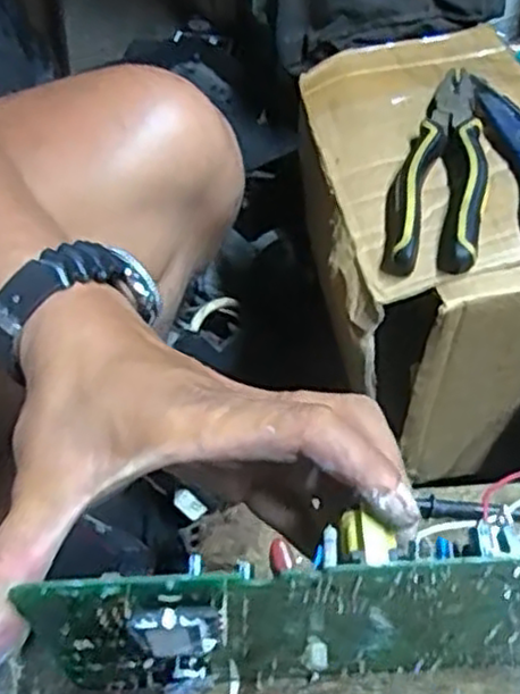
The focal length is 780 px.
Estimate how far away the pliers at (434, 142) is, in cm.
52.6
